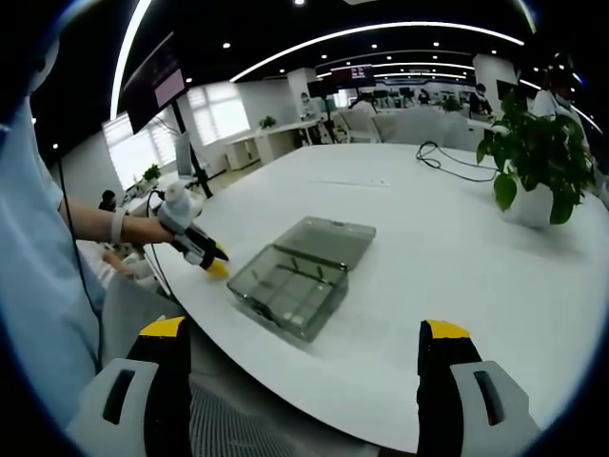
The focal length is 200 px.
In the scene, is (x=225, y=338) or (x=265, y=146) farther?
(x=265, y=146)

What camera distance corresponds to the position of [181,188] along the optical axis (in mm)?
276

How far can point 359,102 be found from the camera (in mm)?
1842

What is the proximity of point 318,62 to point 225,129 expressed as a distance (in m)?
3.238

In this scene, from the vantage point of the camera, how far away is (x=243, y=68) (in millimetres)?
3851

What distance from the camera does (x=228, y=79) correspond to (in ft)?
13.249

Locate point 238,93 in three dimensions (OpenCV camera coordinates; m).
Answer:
(-1.862, -3.870, 4.408)

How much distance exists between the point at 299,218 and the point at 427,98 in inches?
242.41

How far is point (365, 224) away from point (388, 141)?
150.6 centimetres

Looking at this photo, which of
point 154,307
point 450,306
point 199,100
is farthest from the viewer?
point 199,100

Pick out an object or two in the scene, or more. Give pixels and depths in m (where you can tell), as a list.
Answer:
- plant [538, 152]
- box [286, 286]: 0.334 m

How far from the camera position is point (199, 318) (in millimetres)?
306

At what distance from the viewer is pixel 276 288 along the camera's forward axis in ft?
1.093

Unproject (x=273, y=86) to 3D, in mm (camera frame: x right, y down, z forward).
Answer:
(-988, -4566, 5008)

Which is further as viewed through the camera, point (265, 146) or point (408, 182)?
point (265, 146)

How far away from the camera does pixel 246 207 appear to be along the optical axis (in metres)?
0.664

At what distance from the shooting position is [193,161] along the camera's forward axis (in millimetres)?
940

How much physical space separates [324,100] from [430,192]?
354.1cm
